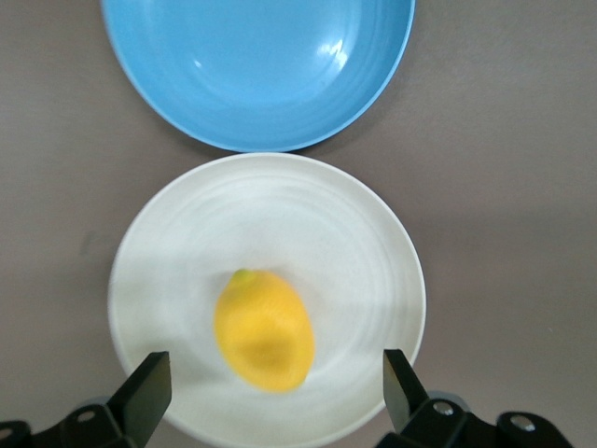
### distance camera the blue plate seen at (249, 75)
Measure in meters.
The distance between the lens and the blue plate seen at (249, 75) is 0.273 m.

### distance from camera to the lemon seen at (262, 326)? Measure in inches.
The lemon seen at (262, 326) lies at roughly 9.9 in from the camera.

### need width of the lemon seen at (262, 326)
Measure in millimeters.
The lemon seen at (262, 326) is roughly 68 mm across.

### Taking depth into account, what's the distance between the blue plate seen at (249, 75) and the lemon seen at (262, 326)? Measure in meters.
The blue plate seen at (249, 75) and the lemon seen at (262, 326) sit about 0.186 m from each other.

